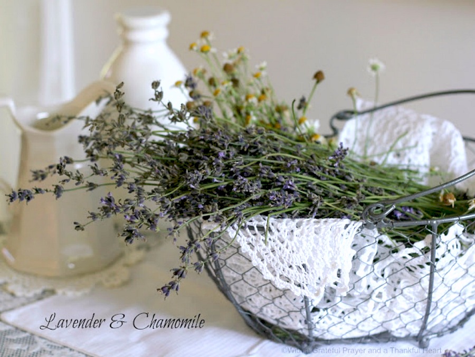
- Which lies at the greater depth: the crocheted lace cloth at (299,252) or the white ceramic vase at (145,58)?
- The white ceramic vase
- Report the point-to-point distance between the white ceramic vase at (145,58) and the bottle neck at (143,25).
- About 4.1 centimeters
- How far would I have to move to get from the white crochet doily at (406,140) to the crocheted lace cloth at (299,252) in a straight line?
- About 27.8 centimeters
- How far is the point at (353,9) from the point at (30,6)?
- About 54.2 centimeters
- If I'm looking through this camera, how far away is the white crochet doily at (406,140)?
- About 105.3 centimeters
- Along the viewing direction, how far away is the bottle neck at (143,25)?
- About 109.8 centimeters
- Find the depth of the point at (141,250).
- About 115.1 centimeters
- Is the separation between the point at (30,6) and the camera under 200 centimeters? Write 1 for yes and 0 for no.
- 1
